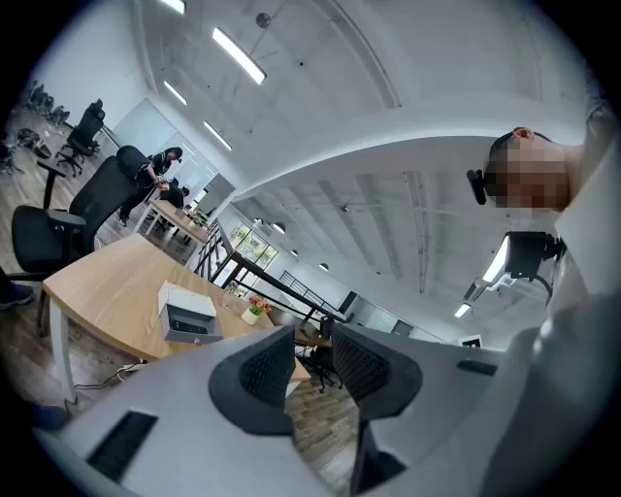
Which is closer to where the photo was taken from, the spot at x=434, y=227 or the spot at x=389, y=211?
the spot at x=434, y=227
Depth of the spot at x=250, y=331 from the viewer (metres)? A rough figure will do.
0.8 meters
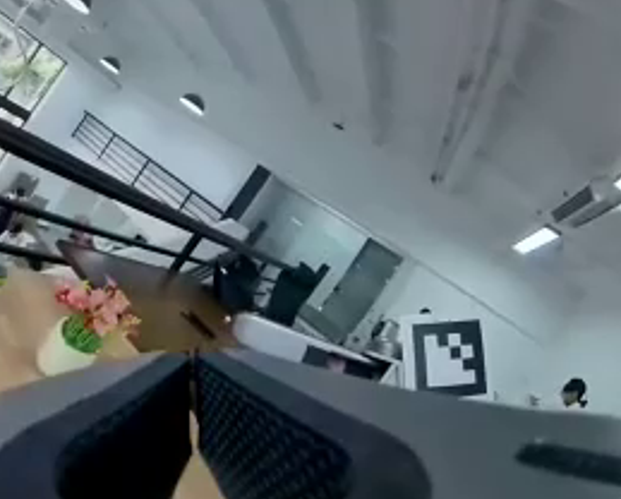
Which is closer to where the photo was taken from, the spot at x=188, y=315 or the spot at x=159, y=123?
the spot at x=188, y=315
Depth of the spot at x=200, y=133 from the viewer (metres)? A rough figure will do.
5.8 meters
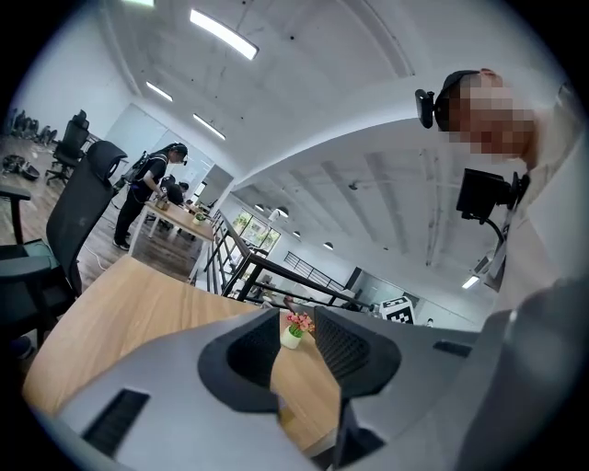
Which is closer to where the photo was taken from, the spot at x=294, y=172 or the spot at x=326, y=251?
the spot at x=294, y=172
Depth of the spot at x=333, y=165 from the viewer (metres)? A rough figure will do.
3.2 meters
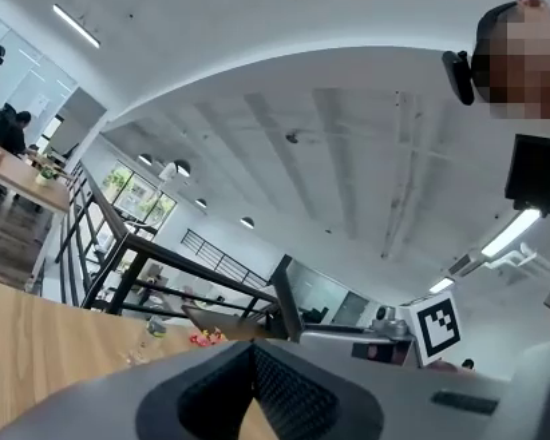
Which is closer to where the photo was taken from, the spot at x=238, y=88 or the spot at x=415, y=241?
the spot at x=238, y=88
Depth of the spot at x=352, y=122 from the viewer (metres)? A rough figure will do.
2.7 meters
